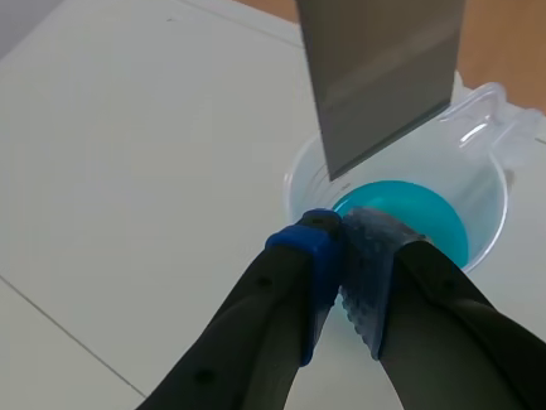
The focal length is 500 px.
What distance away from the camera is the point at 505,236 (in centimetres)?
27.4

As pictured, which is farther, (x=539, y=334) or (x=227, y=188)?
(x=227, y=188)

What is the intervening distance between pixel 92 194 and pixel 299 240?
0.274 m

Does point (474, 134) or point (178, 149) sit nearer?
point (474, 134)

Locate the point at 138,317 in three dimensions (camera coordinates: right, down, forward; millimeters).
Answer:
(-80, 67, 299)

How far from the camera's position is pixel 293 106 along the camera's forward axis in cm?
35.0

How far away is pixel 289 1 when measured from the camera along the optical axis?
0.731 m

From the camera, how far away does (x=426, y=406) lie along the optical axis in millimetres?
92

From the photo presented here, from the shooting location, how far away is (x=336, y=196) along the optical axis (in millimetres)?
273

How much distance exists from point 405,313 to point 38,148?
35.4 cm

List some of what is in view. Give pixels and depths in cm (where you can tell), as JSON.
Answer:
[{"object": "blue solution", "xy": [424, 216], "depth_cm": 26.7}, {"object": "plate", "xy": [380, 14]}]

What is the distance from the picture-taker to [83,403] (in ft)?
0.923

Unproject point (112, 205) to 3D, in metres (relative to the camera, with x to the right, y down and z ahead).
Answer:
(-0.109, 0.000, 0.342)

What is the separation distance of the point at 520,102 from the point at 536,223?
0.354 m

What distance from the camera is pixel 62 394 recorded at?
28.7 cm

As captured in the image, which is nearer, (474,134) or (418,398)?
(418,398)

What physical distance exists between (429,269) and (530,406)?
0.122 ft

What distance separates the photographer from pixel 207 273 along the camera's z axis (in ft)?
0.996
